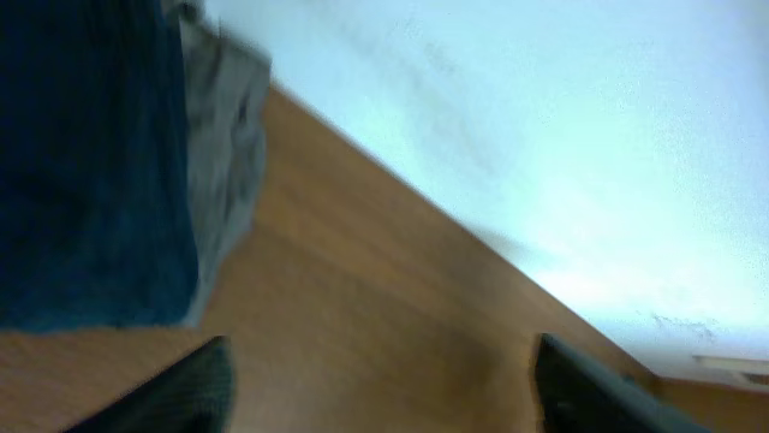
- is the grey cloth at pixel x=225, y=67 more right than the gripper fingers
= nope
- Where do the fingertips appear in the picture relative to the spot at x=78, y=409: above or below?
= above
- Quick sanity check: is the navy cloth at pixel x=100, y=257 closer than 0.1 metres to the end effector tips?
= nope
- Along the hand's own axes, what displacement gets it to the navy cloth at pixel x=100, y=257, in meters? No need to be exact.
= 0.19 to the left; 0.06 down; 0.15 forward
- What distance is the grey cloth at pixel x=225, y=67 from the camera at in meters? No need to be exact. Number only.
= 0.34
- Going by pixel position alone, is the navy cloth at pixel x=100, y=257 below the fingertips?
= nope
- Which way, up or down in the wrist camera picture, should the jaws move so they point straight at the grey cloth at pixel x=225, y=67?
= up
